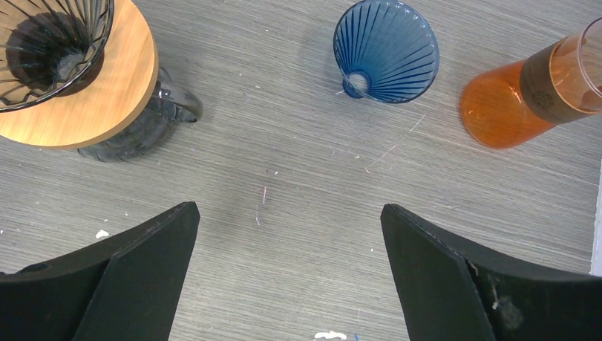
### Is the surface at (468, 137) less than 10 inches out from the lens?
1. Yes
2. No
2.

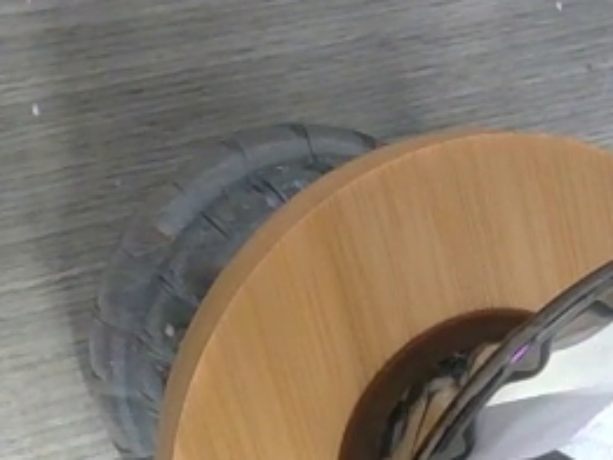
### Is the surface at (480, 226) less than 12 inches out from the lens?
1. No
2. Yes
2.

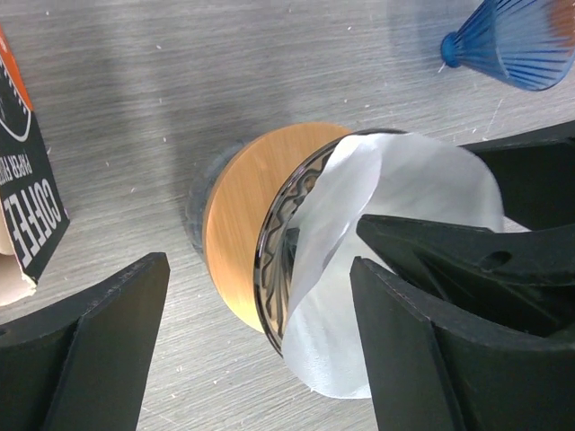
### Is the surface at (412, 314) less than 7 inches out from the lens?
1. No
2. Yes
2.

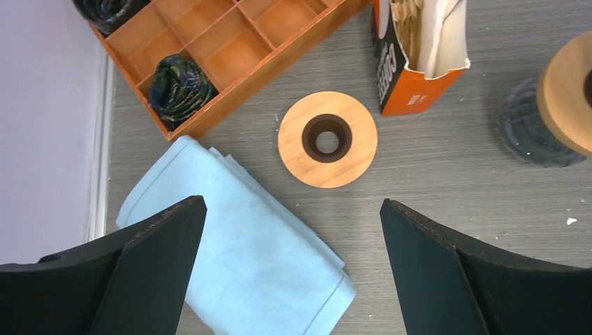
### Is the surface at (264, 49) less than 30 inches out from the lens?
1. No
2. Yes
2.

